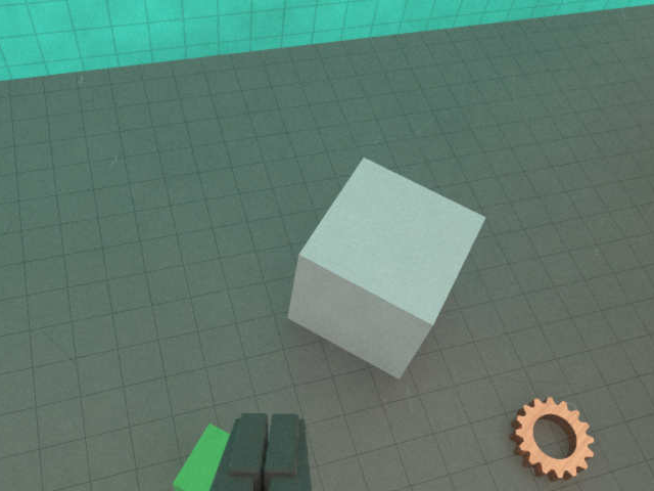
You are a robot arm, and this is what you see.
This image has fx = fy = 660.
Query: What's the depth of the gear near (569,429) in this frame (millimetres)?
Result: Approx. 257 mm.
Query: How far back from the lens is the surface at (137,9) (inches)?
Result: Approx. 16.9 in.
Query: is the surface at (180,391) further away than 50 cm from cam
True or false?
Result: False.
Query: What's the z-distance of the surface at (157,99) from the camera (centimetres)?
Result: Approx. 32.5 cm.
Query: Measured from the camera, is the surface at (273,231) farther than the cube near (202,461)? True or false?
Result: True.
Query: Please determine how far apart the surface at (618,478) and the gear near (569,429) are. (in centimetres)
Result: Approx. 2.5 cm.
